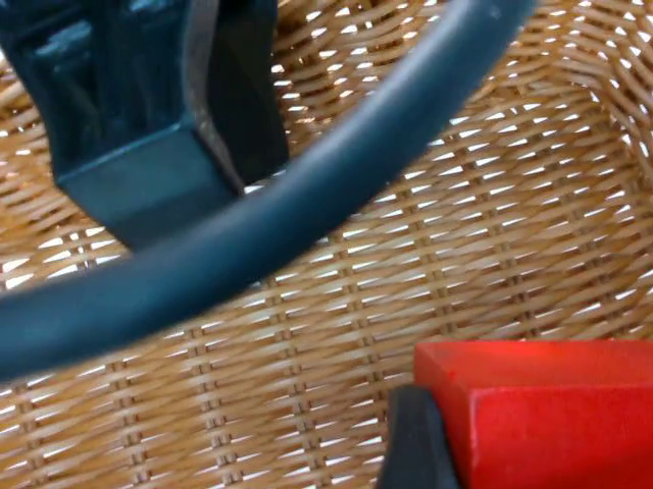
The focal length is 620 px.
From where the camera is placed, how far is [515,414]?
8.7 cm

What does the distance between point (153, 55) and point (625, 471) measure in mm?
91

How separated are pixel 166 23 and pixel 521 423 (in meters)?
0.08

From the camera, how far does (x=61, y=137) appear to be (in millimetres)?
96

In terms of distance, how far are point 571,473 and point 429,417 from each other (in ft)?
0.07

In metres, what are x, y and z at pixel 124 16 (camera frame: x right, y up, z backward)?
(-0.031, 0.039, -0.099)

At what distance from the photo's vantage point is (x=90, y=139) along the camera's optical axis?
0.10m

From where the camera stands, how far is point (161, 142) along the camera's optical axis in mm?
92

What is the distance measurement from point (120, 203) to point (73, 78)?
21 millimetres

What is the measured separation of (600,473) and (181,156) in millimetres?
75

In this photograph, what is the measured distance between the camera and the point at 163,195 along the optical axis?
0.329 ft

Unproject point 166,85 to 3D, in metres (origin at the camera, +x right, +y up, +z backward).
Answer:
(-0.023, 0.026, -0.093)

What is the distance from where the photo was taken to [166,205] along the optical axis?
0.10 metres

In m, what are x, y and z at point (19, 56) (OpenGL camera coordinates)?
(-0.050, 0.034, -0.103)

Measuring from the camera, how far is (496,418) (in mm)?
87

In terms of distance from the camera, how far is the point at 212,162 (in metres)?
0.10

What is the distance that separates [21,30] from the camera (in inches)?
4.07
